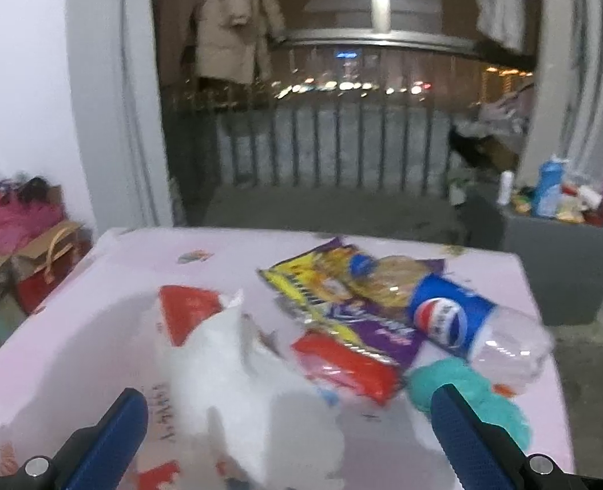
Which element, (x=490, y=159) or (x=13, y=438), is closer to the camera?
(x=13, y=438)

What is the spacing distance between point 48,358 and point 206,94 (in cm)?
247.1

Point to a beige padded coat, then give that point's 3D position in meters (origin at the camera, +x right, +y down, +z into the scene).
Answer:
(231, 10), at (-0.352, -1.253, 1.545)

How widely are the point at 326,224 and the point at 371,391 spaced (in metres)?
1.852

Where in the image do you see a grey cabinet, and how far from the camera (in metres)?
(560, 257), 0.938 metres

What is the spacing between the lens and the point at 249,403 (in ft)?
0.573

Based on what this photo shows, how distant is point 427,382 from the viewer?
0.781 ft

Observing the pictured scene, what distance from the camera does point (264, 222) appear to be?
7.040 ft

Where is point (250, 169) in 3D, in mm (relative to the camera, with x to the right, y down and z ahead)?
(-384, -588, 2665)

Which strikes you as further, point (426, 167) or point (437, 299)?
point (426, 167)

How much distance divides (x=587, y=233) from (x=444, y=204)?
1.447 metres

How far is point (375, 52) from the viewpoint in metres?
2.064

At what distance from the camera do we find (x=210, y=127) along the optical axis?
254.2 centimetres

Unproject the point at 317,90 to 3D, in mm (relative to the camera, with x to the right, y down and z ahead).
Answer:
(113, -1071, 2275)

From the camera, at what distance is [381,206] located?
7.508 feet

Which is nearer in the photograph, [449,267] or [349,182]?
[449,267]

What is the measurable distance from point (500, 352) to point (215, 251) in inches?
15.37

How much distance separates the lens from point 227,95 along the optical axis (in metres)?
2.385

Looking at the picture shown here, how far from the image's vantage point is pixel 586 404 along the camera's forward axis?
78.2cm
